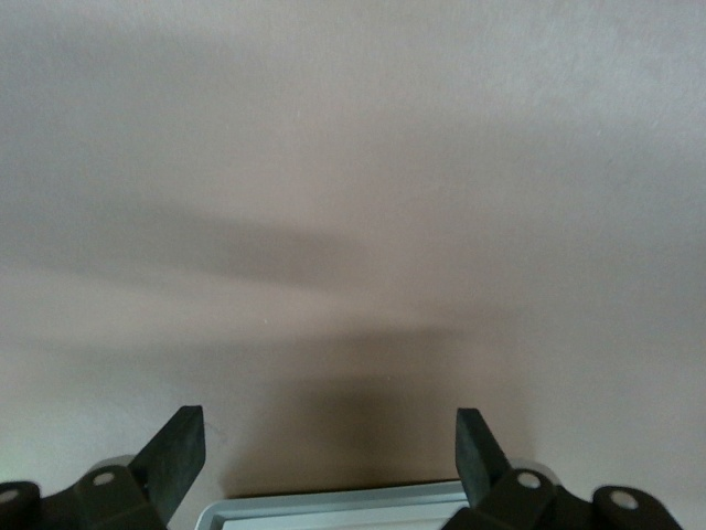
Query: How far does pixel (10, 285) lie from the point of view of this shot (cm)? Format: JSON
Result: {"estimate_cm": 28.3}
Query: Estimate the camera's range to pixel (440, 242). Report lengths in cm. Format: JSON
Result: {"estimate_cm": 26.1}
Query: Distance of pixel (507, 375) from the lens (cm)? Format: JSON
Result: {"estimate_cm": 30.6}
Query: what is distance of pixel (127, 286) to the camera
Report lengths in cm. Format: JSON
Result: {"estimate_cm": 28.1}
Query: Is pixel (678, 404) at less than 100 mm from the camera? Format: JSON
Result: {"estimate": false}
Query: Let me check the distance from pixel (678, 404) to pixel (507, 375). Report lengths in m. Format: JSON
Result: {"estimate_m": 0.133}
